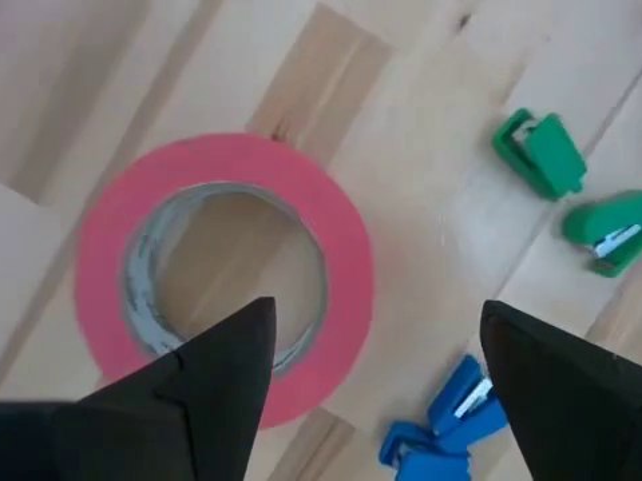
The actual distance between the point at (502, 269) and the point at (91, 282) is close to 0.17 m.
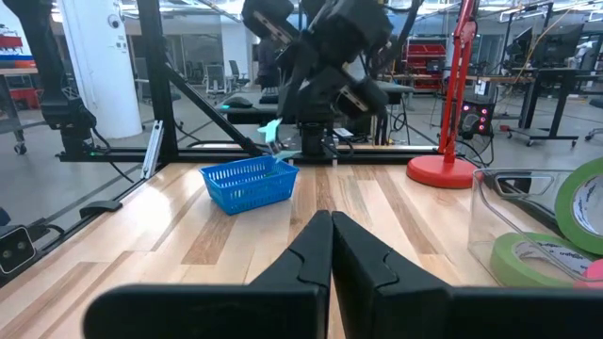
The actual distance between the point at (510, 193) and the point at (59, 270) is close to 0.65 m.
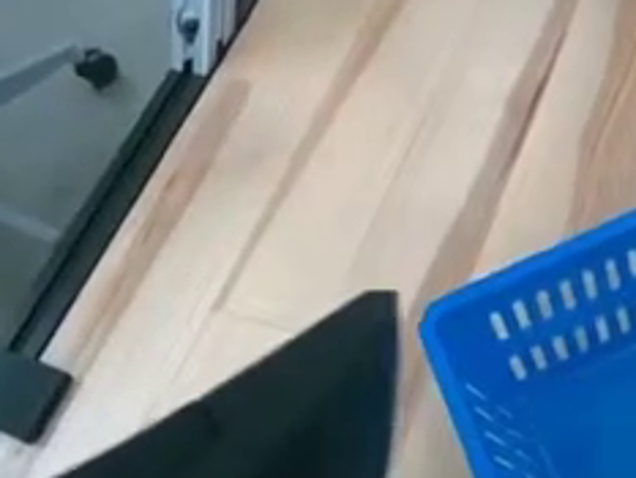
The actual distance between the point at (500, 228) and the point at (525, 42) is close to 0.08 m.
